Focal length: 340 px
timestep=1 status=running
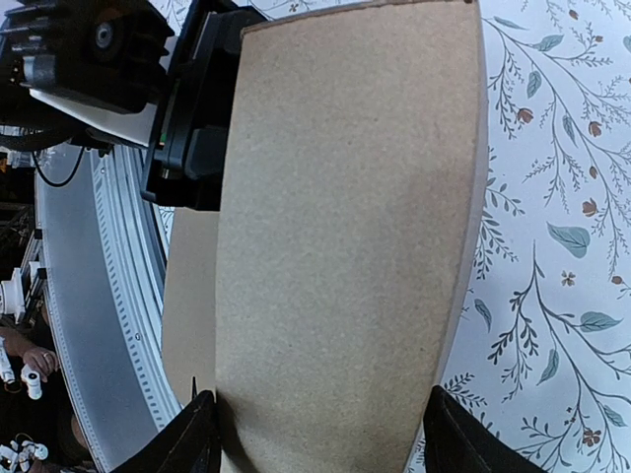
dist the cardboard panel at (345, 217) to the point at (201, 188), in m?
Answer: 0.110 m
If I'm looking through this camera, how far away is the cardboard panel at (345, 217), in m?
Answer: 0.071 m
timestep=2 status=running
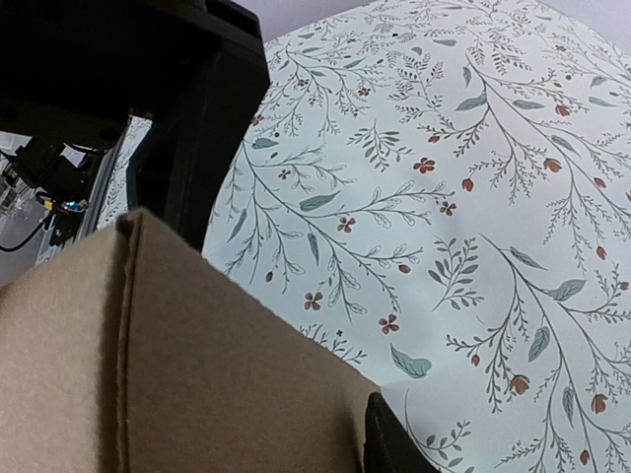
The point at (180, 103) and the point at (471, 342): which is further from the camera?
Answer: The point at (471, 342)
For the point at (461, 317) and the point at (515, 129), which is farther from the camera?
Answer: The point at (515, 129)
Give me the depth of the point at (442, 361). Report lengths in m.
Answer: 0.176 m
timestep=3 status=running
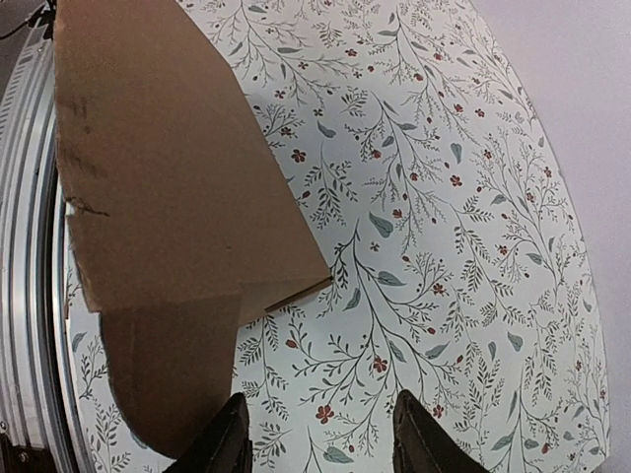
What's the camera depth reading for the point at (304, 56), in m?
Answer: 0.423 m
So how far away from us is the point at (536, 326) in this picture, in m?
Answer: 0.363 m
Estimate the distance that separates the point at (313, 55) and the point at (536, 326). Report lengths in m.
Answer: 0.475 m
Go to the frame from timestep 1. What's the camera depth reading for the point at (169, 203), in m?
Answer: 0.143 m
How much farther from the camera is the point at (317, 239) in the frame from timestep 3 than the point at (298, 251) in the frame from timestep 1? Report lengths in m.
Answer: 0.275 m
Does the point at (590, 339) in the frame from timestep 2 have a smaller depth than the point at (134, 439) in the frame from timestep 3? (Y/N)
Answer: Y
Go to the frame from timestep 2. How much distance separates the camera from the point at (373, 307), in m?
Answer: 0.208 m
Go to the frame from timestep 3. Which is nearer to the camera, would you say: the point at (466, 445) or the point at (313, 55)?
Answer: The point at (466, 445)
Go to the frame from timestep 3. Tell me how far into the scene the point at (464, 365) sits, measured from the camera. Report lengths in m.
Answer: 0.336 m
